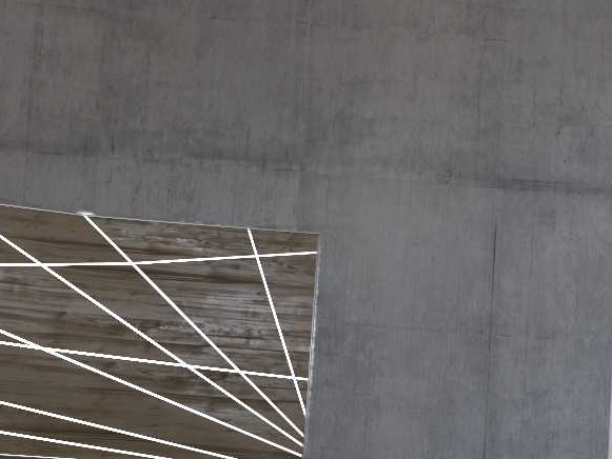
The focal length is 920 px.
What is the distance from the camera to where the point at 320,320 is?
5.81 meters

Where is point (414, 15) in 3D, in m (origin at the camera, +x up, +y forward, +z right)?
(1.36, 6.34, 0.71)

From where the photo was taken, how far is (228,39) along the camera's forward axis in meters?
6.35

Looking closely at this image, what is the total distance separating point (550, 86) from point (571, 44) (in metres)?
0.32

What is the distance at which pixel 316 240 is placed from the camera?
19.4ft

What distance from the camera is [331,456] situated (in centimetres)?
556

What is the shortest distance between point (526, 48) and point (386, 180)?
4.16 ft

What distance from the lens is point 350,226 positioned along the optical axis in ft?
19.6

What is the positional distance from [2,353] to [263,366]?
1.56 meters

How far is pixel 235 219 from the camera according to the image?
601 cm

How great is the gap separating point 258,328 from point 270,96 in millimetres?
1508

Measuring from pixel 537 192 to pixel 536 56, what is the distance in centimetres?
90

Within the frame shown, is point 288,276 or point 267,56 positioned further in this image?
point 267,56

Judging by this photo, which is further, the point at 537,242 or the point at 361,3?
the point at 361,3

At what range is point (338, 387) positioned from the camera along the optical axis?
5.68 metres

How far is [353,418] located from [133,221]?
1.84 metres

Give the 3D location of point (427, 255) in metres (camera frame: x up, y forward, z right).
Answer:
(-0.16, 5.90, 0.77)

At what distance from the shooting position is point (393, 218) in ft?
19.6

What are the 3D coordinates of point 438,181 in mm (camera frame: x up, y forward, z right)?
(300, 6031, 848)

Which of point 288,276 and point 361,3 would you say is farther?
point 361,3

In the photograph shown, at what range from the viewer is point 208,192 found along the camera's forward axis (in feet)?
19.9
